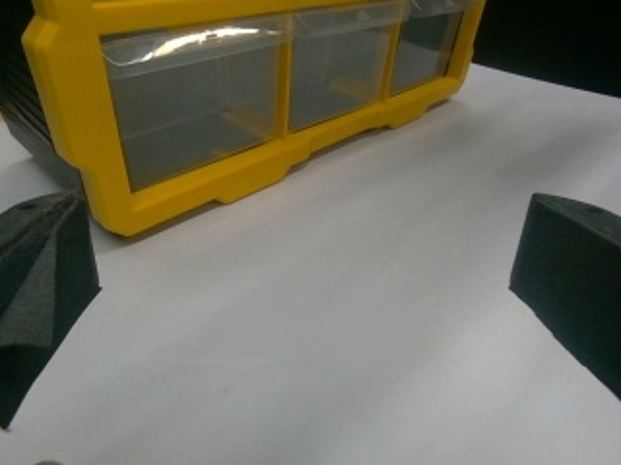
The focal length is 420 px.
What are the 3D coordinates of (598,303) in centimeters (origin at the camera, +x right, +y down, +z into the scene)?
(4.5, 1.1, 6.9)

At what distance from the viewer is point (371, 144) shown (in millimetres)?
366

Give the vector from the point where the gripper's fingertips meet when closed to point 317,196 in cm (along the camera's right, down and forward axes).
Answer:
(0.6, -2.0, 18.2)

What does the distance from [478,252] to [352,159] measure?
0.128 metres

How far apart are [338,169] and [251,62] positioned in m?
0.108

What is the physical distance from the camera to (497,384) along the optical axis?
181 mm

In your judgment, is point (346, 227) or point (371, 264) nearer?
point (371, 264)

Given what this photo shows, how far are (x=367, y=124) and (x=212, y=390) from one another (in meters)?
0.263

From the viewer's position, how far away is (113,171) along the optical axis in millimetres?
200

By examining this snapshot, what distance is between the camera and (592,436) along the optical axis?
0.546ft

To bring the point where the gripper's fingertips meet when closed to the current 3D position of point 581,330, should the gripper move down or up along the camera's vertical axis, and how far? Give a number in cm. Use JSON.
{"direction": "down", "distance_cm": 2.1}

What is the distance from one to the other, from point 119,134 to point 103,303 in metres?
0.082

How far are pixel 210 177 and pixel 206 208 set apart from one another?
24 millimetres

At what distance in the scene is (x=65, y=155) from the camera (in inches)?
7.32

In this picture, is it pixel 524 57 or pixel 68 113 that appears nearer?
pixel 68 113

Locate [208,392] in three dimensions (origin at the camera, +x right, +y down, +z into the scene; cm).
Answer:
(-4.0, 6.3, 16.4)

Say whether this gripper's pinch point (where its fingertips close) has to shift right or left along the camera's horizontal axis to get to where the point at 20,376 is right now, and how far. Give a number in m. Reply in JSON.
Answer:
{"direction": "left", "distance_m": 0.044}

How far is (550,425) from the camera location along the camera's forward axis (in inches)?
6.64

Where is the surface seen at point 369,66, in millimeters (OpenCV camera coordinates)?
(47, -132, 339)

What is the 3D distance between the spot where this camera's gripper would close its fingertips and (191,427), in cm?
9.8

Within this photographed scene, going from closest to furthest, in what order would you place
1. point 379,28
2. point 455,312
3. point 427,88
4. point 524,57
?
1. point 455,312
2. point 379,28
3. point 427,88
4. point 524,57

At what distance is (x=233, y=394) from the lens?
16.5 cm

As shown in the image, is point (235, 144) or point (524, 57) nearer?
point (235, 144)

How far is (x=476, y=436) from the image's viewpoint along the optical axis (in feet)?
0.529

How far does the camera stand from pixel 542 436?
0.539 feet

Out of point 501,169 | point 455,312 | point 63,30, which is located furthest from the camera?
point 501,169

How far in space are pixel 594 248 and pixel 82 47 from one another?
18.5 centimetres
